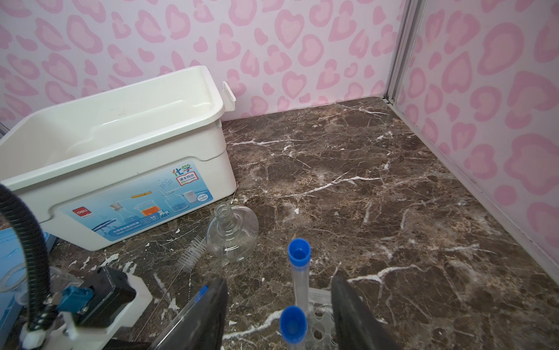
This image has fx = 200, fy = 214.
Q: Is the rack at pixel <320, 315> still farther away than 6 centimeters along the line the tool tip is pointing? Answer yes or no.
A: yes
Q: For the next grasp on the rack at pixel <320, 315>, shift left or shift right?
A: right
